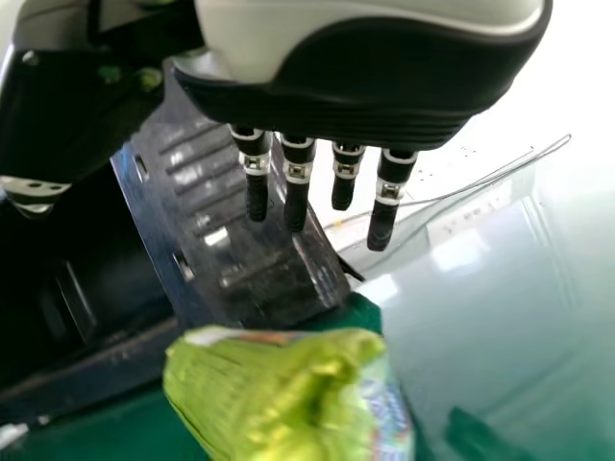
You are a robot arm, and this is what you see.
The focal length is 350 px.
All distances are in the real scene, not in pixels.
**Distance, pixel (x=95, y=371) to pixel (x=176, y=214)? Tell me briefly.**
About 18.1 cm.

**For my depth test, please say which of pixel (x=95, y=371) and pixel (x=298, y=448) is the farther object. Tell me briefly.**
Pixel (x=95, y=371), I'd say.

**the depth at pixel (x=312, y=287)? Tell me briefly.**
I'd estimate 26.4 cm.

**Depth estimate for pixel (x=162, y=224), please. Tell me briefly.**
I'd estimate 27.1 cm.

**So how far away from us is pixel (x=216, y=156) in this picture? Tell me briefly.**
The camera is 26.2 cm from pixel (x=216, y=156).

